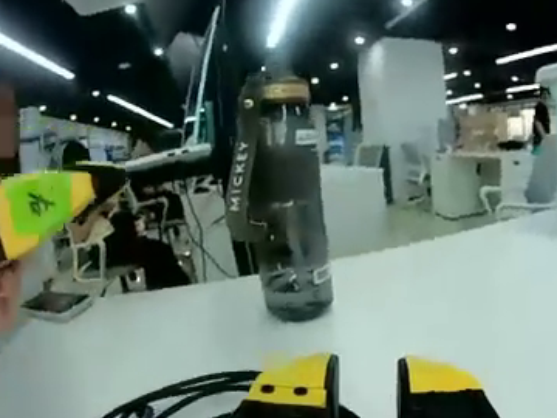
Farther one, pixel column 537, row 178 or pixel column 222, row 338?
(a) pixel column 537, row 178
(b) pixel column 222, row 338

a

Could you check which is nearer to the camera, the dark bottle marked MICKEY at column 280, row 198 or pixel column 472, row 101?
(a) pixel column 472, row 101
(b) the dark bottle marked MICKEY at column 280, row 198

b

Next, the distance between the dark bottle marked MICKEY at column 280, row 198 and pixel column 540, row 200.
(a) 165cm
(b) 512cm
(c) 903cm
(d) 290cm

a

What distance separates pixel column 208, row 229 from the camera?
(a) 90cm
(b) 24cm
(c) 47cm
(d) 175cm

d

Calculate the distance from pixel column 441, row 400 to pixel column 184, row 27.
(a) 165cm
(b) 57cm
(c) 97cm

c

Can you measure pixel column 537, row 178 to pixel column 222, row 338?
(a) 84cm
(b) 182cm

b

